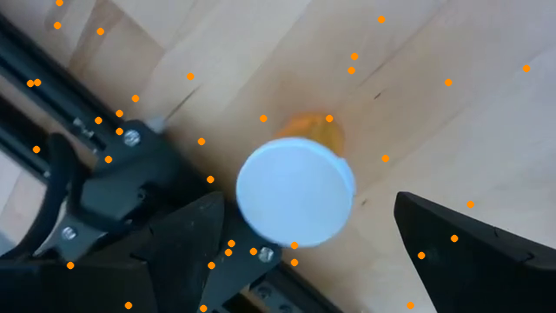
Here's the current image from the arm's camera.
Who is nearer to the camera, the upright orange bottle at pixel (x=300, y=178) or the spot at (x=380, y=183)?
Closer: the upright orange bottle at pixel (x=300, y=178)
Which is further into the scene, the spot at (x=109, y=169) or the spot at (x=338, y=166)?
Probably the spot at (x=109, y=169).
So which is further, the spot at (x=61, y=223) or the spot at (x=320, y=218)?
The spot at (x=61, y=223), I'd say.
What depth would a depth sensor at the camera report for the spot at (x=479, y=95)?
Approximately 141 mm.
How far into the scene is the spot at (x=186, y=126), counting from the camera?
The spot at (x=186, y=126) sits about 183 mm away.
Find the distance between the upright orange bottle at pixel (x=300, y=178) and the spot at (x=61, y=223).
Estimated: 142 mm.
